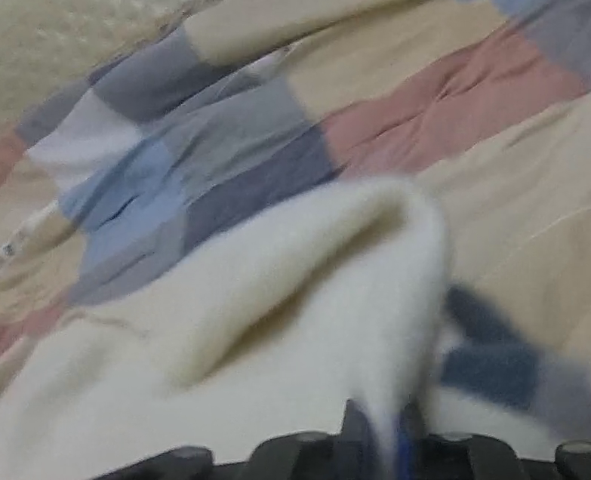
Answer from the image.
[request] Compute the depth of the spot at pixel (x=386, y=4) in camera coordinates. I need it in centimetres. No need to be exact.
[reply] The depth is 67cm.
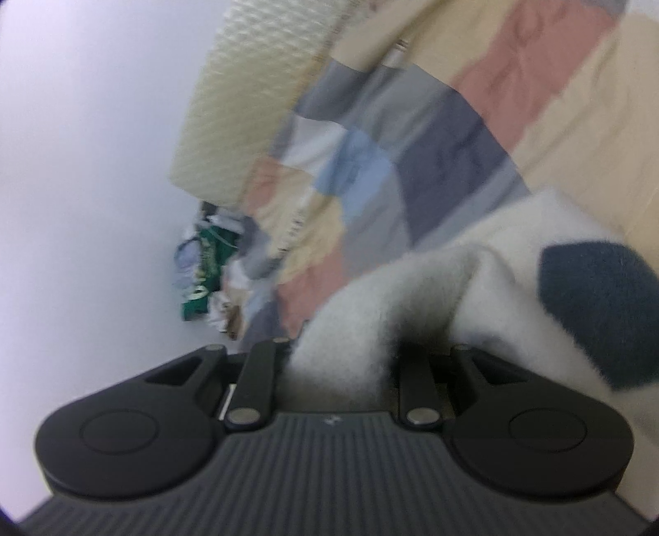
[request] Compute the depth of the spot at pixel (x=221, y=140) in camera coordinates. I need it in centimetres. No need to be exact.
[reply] The depth is 112cm.
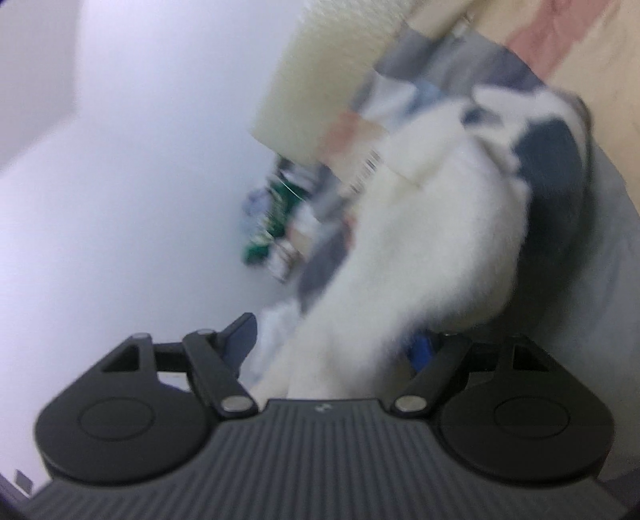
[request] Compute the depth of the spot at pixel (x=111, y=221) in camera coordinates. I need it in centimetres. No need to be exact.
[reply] The depth is 127cm.
